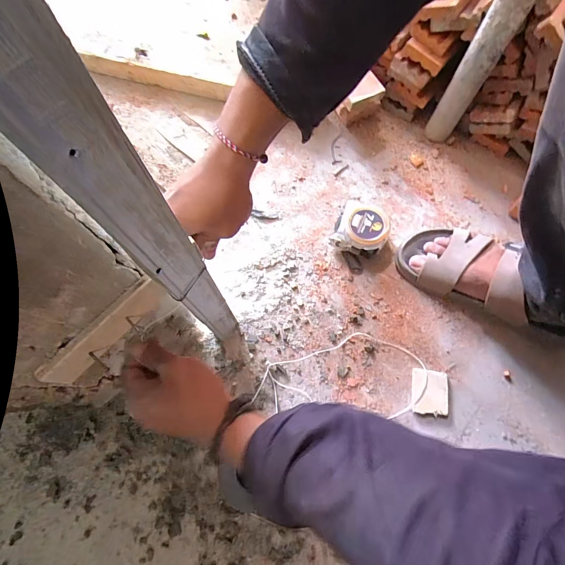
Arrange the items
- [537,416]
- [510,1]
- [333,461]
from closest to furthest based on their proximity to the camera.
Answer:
[333,461], [510,1], [537,416]

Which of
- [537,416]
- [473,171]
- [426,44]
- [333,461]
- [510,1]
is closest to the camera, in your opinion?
[333,461]

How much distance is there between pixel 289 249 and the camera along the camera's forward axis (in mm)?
513

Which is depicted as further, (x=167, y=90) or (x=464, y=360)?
(x=167, y=90)

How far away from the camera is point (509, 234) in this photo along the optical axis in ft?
1.716

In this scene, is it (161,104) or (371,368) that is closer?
(371,368)

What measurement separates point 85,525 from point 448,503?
1.395ft

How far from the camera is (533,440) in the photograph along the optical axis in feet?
1.388

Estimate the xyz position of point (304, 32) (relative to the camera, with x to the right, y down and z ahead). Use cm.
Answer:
(1.5, -16.9, 22.5)

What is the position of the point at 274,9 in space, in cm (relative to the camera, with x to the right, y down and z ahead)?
(-0.5, -18.5, 22.6)

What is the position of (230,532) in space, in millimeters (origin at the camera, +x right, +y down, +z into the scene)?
(-61, 294, 391)

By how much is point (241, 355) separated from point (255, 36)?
35.7cm

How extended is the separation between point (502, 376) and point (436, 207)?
0.266 m

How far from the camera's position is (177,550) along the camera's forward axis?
38.5 cm

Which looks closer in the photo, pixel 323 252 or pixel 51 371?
pixel 51 371

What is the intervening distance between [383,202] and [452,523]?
45.2 centimetres

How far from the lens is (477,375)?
451 millimetres

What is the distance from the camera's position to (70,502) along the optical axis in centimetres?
40.5

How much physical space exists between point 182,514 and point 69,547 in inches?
5.32

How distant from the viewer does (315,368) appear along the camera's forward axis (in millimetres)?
457

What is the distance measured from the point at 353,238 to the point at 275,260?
12.0 centimetres

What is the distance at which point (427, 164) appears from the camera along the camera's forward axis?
562mm

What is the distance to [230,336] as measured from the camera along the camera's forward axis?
18.43 inches
